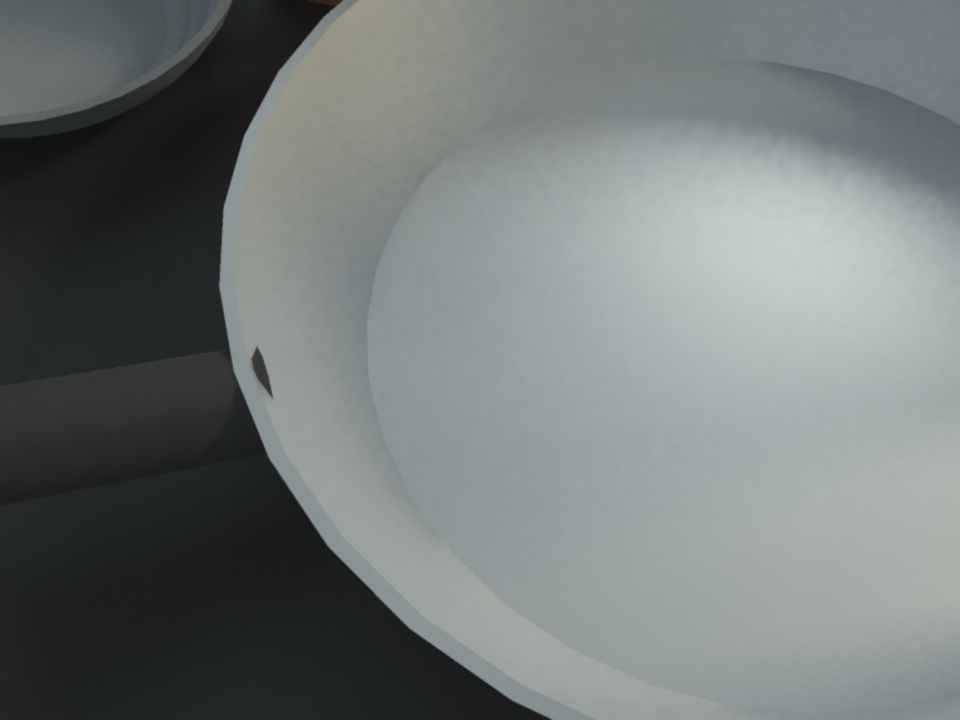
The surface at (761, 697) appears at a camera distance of 23.1 cm.
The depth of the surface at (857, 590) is 24.4 cm.
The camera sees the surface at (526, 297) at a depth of 28.5 cm.
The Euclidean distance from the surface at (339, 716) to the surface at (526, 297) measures 10.8 cm.
